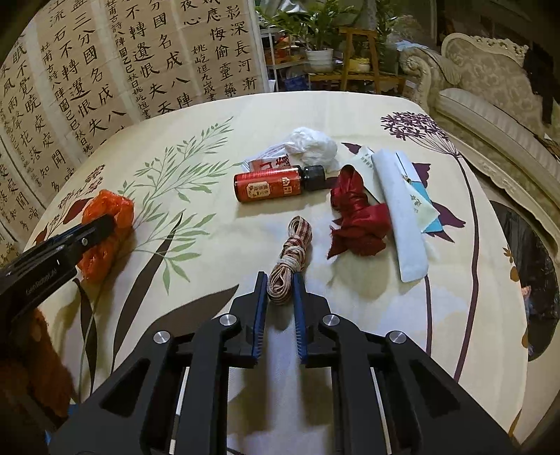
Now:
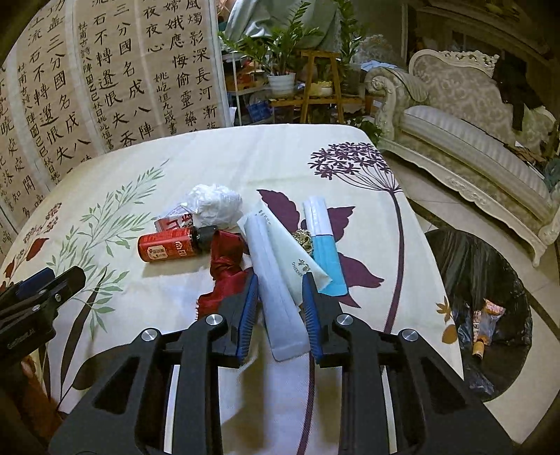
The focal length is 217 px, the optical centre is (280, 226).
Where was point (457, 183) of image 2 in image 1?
[489, 168]
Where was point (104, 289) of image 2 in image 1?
[181, 235]
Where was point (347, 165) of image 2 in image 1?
[414, 130]
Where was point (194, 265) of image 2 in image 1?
[298, 203]
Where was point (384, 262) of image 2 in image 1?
[462, 209]
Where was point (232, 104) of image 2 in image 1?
[270, 77]
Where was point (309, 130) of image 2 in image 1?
[370, 99]
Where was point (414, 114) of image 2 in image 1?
[450, 96]
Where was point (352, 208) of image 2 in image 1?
[429, 165]
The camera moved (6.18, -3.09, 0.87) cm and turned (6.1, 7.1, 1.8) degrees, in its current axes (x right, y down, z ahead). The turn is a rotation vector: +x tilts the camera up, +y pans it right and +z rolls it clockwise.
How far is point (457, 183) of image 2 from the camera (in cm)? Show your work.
In image 1: (489, 168)
Lens distortion: too large to triangulate
Depth ~ 104.6 cm
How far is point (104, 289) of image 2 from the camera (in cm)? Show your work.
In image 1: (181, 235)
Lens distortion: too large to triangulate
Depth ~ 14.3 cm
